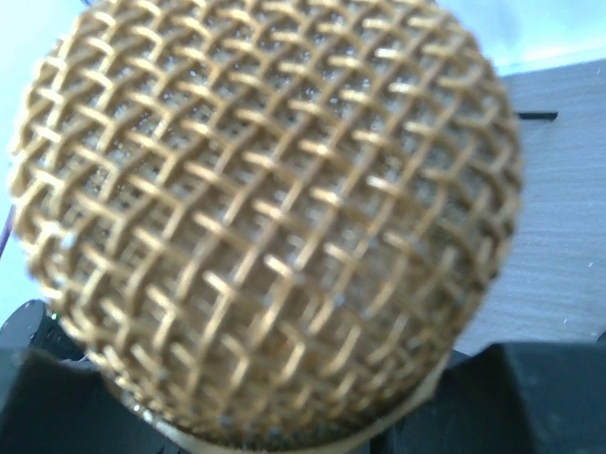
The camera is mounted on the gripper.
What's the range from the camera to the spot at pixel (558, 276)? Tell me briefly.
Its depth is about 377 mm.
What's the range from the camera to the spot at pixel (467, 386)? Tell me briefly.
Its depth is about 39 mm.
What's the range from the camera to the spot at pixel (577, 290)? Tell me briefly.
Its depth is about 363 mm.
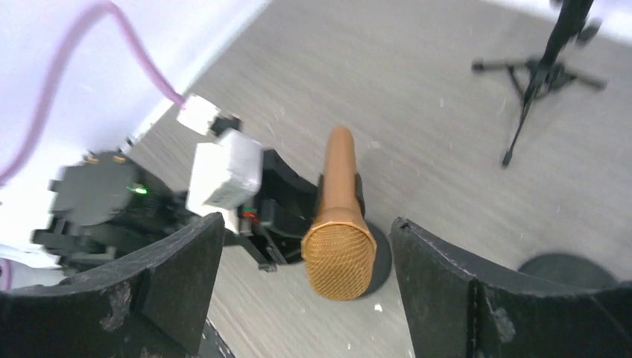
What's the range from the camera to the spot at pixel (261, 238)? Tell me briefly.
Its depth is about 272 mm.
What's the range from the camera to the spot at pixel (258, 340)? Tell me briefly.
Its depth is about 458 mm.
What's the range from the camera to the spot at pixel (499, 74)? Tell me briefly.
Its depth is about 491 mm.
